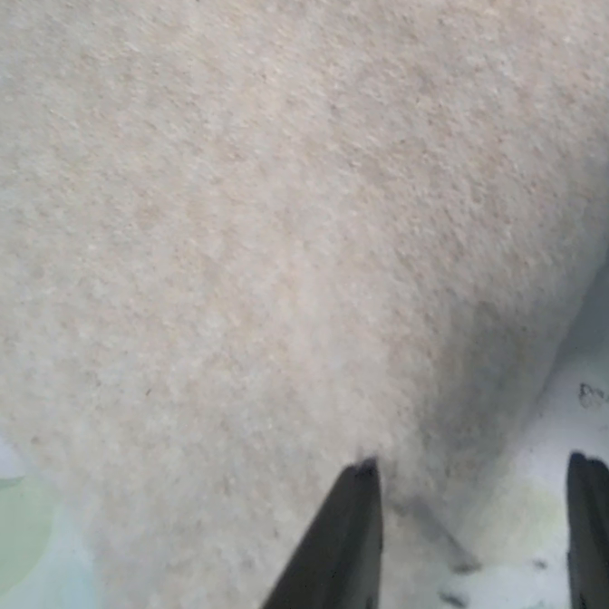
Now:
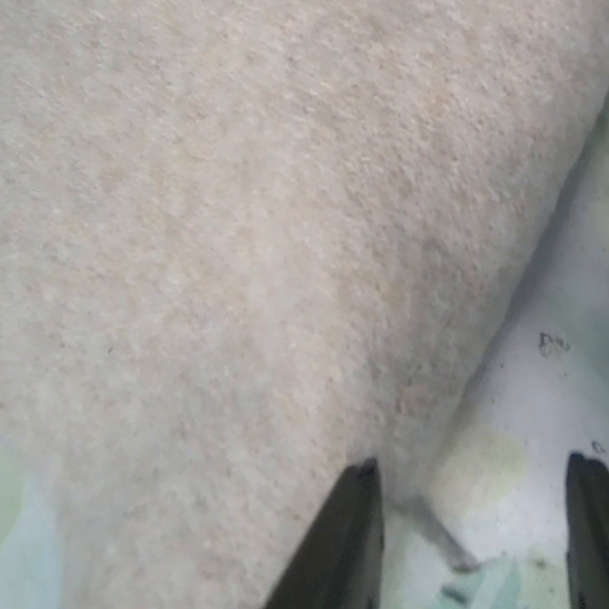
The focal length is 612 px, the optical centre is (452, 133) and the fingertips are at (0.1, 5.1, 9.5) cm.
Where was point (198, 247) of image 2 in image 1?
[237, 292]
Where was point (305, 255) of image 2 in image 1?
[354, 316]
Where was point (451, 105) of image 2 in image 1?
[504, 166]
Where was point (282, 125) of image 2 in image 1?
[326, 177]
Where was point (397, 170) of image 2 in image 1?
[448, 233]
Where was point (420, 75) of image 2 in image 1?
[472, 134]
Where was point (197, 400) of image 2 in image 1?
[239, 452]
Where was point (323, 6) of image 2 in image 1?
[367, 52]
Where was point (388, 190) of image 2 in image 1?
[439, 254]
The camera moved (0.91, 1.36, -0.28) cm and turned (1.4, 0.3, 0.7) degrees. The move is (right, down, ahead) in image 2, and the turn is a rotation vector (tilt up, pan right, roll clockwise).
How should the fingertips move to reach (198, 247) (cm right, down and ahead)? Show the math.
In image 1: (237, 292)
Lens distortion: small
Without the rotation = (237, 292) rotated by (-1.4, -0.3, -0.7) degrees = (234, 311)
Disparity in y = 311 - 247 = 64 px
Pixels from centre = 311 - 133 = 178 px
Depth = (focal length * move down - pixels from centre * move ahead) / disparity = (612 * 1.36 - 178 * (-0.28)) / 64 = (832.32 - (-49.84)) / 64 = 882.16 / 64 = 13.8 cm
Right of the camera ~ -5.8 cm
Down from the camera ~ 2.4 cm
From the fingertips = (right, down, depth) - fingertips = (-5.8, 2.4, 13.8) - (0.1, 5.1, 9.5) = (-5.9, -2.7, 4.3) cm
Between the fingers? no
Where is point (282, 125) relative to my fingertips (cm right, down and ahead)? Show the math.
In image 1: (326, 177)
Lens distortion: small
Without the rotation = (326, 177) rotated by (-1.4, -0.3, -0.7) degrees = (323, 194)
Disparity in y = 194 - 125 = 69 px
Pixels from centre = 194 - 133 = 61 px
Depth = (focal length * move down - pixels from centre * move ahead) / disparity = (612 * 1.36 - 61 * (-0.28)) / 69 = (832.32 - (-17.08)) / 69 = 849.4 / 69 = 12.3 cm
Right of the camera = (x - centre x) * depth / focal length = (282 - 452) * 12.3 / 612 = -3.4 cm
Down from the camera = (y - centre y) * depth / focal length = (125 - 133) * 12.3 / 612 = -0.2 cm
From the fingertips = (right, down, depth) - fingertips = (-3.4, -0.2, 12.3) - (0.1, 5.1, 9.5) = (-3.5, -5.3, 2.8) cm
Between the fingers? no
